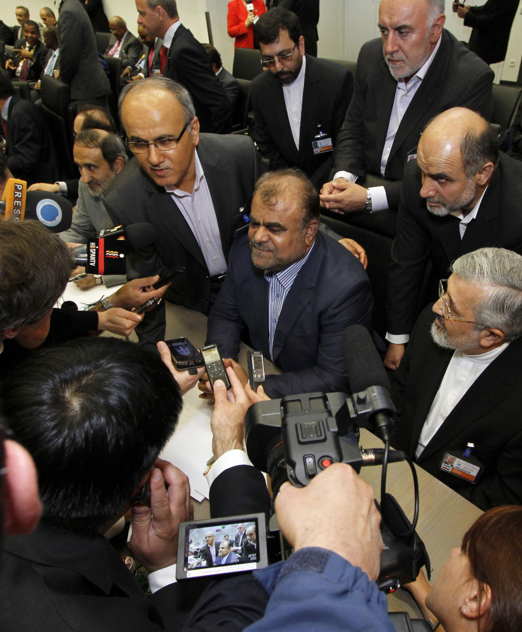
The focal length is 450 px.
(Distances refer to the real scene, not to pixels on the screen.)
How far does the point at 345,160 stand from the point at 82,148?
1.51m

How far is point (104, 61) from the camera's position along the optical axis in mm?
5010

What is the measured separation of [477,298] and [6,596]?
1.47 meters

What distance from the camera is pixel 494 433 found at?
152 centimetres

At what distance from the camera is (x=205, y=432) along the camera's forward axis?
150cm

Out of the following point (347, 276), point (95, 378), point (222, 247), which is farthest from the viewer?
point (222, 247)

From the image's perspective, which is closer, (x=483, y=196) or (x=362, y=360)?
(x=362, y=360)

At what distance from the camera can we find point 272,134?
312cm

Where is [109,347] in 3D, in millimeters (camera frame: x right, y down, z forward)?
(-317, 66, 953)

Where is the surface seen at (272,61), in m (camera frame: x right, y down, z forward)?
(0.08, -1.63, 2.88)

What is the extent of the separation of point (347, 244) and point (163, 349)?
1.07 meters

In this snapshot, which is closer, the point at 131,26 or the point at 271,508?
the point at 271,508

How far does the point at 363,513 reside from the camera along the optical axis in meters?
0.69

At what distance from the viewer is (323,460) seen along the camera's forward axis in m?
0.75

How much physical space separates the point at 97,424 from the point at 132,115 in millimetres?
1516

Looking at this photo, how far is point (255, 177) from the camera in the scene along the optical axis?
2.28m

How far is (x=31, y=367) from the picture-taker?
89cm

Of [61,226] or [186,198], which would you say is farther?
[186,198]

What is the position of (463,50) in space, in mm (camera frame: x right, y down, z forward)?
(964, -1269, 2139)

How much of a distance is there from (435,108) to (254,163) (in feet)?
2.97

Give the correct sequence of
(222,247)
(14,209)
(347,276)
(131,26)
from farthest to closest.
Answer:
(131,26) → (222,247) → (347,276) → (14,209)

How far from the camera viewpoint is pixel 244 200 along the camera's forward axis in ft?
7.45

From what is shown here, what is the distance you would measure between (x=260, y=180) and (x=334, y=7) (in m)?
6.84
